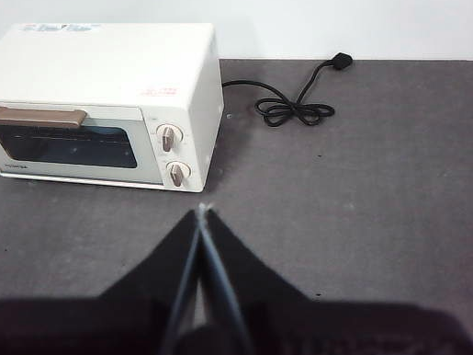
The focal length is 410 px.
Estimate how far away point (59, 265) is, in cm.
60.8
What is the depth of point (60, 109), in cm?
55.8
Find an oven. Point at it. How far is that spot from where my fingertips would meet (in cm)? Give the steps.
Where the fingertips would meet: pixel (201, 219), depth ≈ 13.4 cm
Oven: pixel (89, 104), depth ≈ 54.3 cm
Ahead = object depth − fingertip depth = 54.3 − 13.4 = 40.9 cm
Right of the fingertips ≈ -14.7 cm
Down from the fingertips ≈ -7.2 cm
Straight-line distance = √(ahead² + right² + down²) = √(40.9² + (-14.7)² + (-7.2)²) = 44.1 cm
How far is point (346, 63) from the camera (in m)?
0.860
